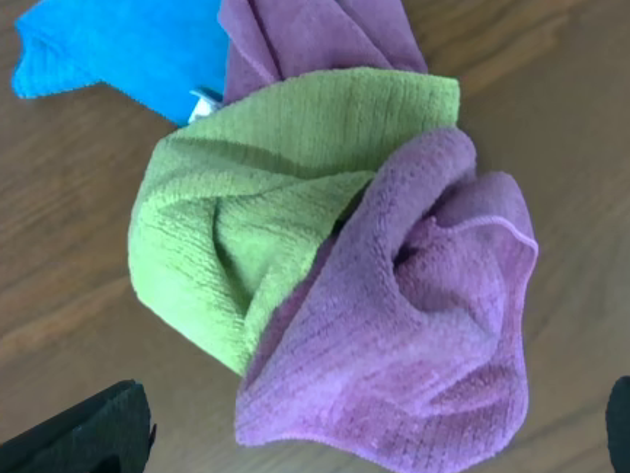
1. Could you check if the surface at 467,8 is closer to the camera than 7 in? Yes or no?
no
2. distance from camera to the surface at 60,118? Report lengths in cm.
About 34.9 cm from the camera.
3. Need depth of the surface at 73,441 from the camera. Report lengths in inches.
Depth: 3.1 in.
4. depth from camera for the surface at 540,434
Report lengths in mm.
282 mm, roughly.
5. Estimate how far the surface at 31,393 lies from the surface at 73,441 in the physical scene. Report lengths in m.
~0.279 m
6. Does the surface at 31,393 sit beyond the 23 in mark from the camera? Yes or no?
no
